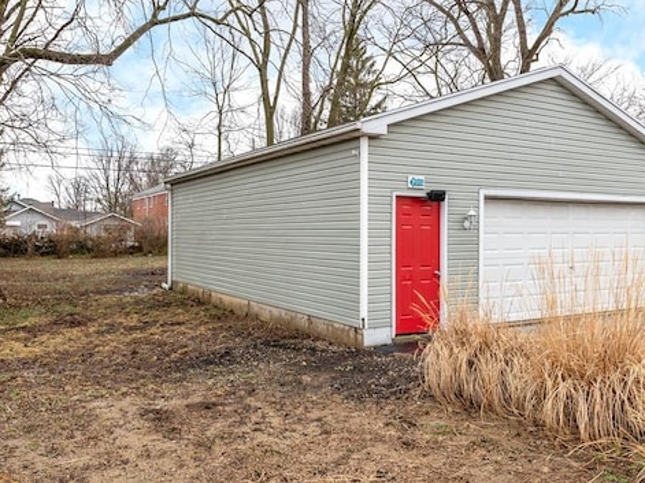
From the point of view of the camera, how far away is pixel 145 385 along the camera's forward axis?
5614 millimetres

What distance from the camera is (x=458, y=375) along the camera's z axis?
459 centimetres

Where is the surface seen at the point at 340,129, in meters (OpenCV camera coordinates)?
(0.23, -1.43, 6.96)

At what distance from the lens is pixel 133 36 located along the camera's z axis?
10.6 m

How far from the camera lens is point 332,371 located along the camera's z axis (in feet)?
19.5

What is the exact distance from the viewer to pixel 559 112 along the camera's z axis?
8535 mm

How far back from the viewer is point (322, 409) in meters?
4.70

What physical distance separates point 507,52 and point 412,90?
3118 millimetres

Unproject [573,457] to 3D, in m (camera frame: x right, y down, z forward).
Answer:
(1.63, 1.40, 3.51)

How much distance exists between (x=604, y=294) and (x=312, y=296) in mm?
4410

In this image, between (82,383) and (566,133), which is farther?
(566,133)

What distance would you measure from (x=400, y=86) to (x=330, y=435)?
1526 centimetres

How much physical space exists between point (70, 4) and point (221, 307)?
5760 millimetres

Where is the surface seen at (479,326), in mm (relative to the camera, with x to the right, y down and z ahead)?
(1348, 725, 4636)

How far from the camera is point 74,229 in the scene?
82.2ft

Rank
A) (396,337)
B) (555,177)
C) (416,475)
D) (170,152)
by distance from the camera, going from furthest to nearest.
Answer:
(170,152) → (555,177) → (396,337) → (416,475)

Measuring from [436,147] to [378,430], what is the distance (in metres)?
4.48

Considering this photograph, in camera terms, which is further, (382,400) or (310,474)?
(382,400)

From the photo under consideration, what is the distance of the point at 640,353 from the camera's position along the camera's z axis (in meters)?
3.72

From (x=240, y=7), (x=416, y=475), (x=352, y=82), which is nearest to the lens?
(x=416, y=475)

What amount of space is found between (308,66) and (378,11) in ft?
8.69

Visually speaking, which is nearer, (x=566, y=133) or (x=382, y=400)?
(x=382, y=400)

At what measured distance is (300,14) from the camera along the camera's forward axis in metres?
16.5
